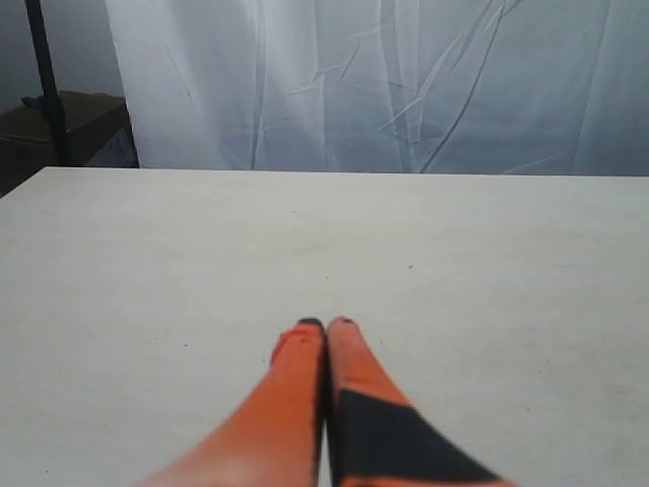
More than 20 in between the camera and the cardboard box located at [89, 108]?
yes
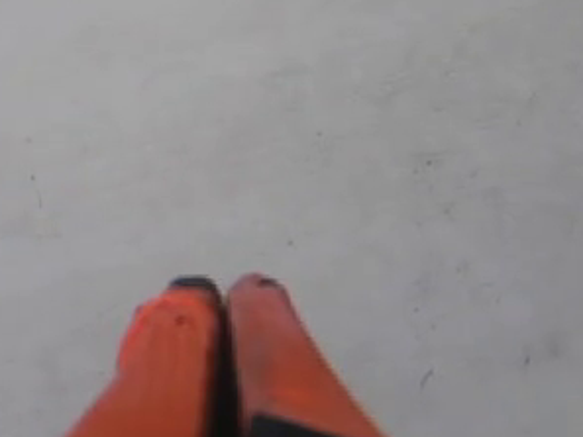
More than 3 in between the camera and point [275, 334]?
yes
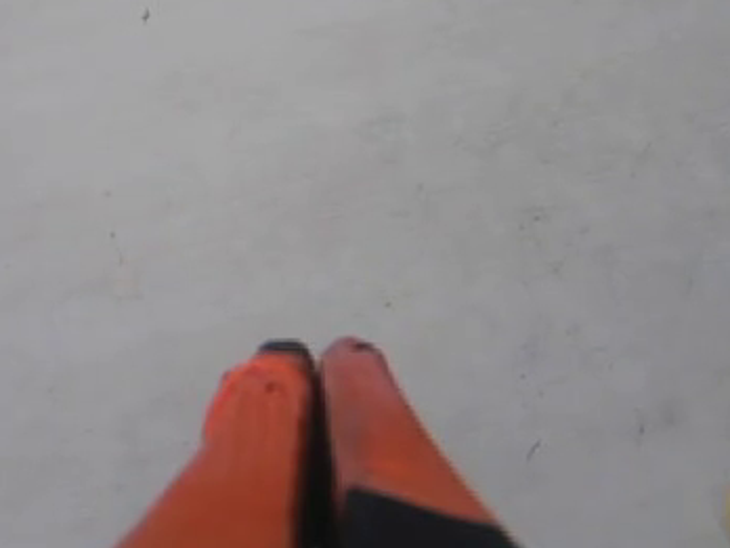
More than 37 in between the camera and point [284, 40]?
no
